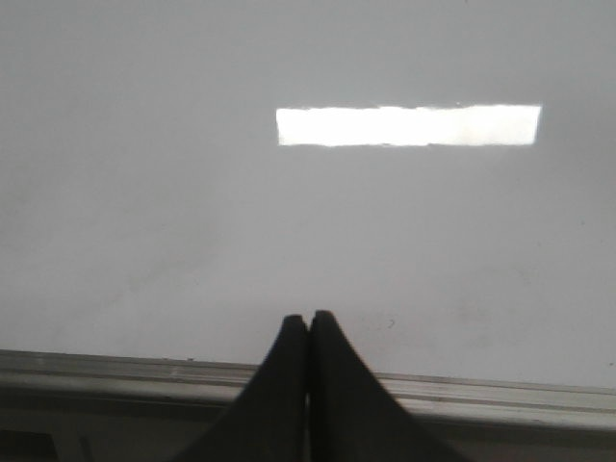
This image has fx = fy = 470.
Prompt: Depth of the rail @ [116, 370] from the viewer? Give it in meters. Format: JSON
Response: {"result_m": 0.254}

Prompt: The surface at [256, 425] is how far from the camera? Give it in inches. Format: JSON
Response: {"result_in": 2.7}

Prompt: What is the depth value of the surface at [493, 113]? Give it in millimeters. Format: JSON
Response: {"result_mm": 267}

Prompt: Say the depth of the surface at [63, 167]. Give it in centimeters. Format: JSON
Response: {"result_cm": 28.8}

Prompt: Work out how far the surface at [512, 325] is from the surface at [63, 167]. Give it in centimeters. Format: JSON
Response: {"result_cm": 27.1}

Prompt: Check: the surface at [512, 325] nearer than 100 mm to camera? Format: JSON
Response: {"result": false}

